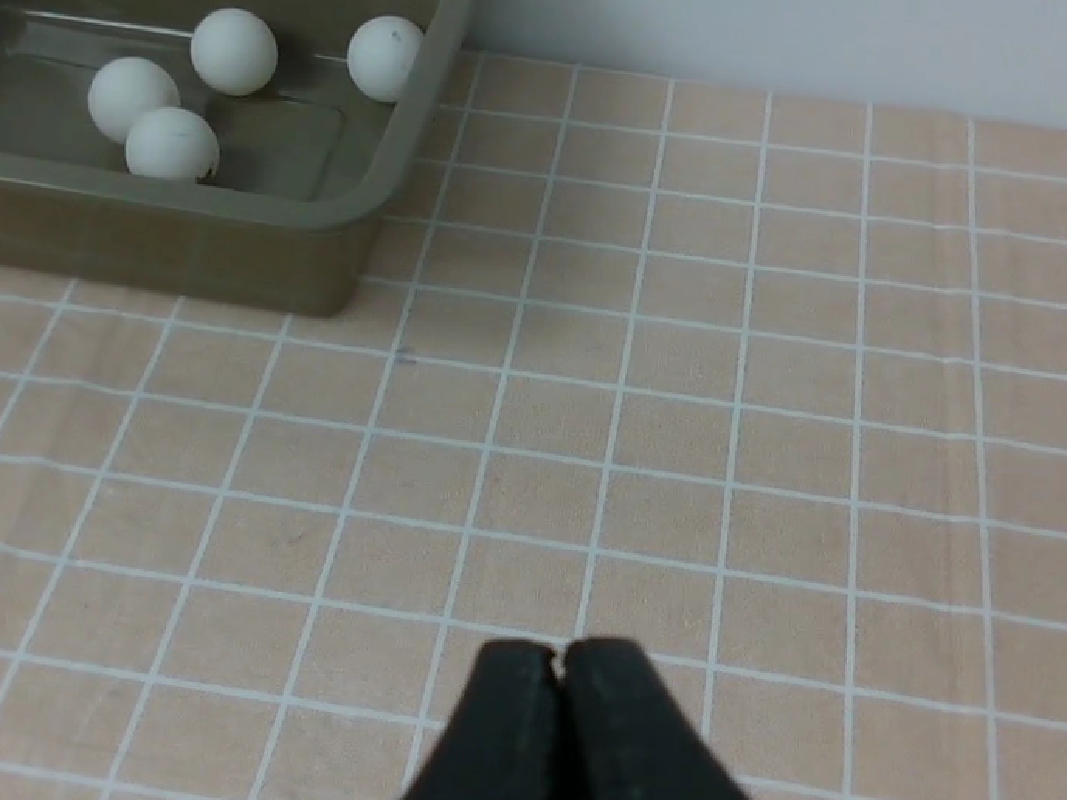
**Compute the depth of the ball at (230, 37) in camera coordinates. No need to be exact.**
65 cm

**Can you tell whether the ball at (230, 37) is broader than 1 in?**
Yep

